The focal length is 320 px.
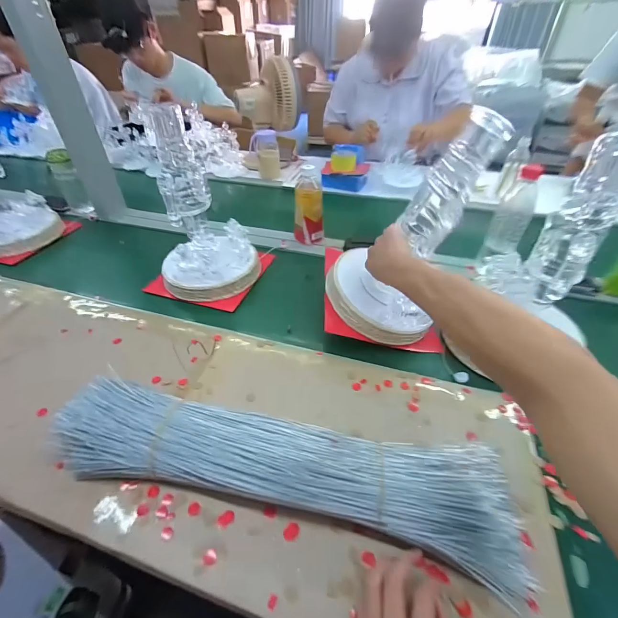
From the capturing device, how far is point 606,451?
0.604ft

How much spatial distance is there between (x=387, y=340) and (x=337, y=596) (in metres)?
0.343

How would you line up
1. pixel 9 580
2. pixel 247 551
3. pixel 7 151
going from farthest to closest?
1. pixel 7 151
2. pixel 9 580
3. pixel 247 551

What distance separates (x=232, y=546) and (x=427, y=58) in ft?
4.899

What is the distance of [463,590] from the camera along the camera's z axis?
32.7 centimetres

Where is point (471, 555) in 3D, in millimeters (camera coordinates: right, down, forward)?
(163, 246, 324)

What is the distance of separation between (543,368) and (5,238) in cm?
109.8

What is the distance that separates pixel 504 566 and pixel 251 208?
4.212 feet

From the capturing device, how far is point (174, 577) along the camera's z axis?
344 mm

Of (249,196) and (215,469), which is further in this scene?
(249,196)

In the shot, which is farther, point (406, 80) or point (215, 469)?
point (406, 80)

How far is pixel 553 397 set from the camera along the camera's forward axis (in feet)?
0.716

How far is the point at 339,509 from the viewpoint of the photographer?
13.48 inches

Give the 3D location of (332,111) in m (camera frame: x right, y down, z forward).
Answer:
(0.101, -0.845, 1.386)

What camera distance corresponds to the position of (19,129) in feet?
4.601

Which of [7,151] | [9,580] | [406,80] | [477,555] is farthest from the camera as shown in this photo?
[7,151]

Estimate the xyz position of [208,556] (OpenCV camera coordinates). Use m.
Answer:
(-0.109, 0.268, 0.351)

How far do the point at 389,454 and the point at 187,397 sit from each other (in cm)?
30.5

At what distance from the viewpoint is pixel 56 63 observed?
2.393 feet

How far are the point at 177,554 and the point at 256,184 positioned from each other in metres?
1.095

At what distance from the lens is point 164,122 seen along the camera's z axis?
53.8 centimetres

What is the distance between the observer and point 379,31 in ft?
3.777

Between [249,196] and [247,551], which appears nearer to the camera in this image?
[247,551]
